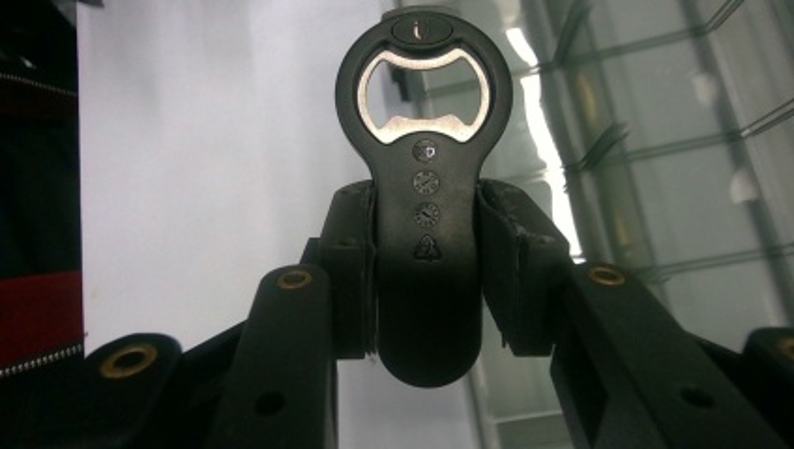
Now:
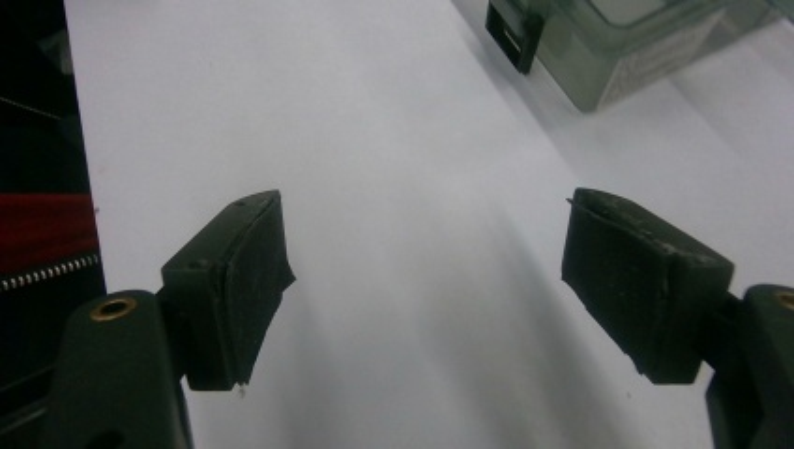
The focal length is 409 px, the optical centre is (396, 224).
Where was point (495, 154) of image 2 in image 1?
[405, 423]
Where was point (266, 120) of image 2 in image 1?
[234, 306]
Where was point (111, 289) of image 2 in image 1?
hidden
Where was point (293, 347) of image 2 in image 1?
out of view
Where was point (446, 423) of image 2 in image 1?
out of view
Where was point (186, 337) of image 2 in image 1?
on the gripper
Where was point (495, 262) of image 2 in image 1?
out of view
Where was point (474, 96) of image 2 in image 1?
hidden
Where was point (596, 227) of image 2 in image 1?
on the gripper
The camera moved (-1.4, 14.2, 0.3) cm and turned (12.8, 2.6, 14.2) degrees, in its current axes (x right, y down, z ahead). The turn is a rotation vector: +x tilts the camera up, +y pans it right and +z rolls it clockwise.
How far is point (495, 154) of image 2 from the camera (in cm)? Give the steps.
Match in image 1: (405, 423)
Lens distortion: small
Without the rotation = (405, 423) rotated by (-12.8, -2.6, -14.2) degrees = (455, 543)
Parallax in y = 543 - 154 = 389 px
Pixels from centre = 543 - 224 = 319 px
Depth = (focal length * move down - pixels from centre * move ahead) / parallax = (409 * 14.2 - 319 * 0.3) / 389 = (5807.8 - 95.7) / 389 = 5712.1 / 389 = 14.7 cm
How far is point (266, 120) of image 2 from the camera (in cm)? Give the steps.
Match in image 1: (234, 306)
Lens distortion: small
Without the rotation = (234, 306) rotated by (-12.8, -2.6, -14.2) degrees = (237, 454)
Parallax in y = 454 - 120 = 334 px
Pixels from centre = 454 - 224 = 230 px
Depth = (focal length * move down - pixels from centre * move ahead) / parallax = (409 * 14.2 - 230 * 0.3) / 334 = (5807.8 - 69) / 334 = 5738.8 / 334 = 17.2 cm
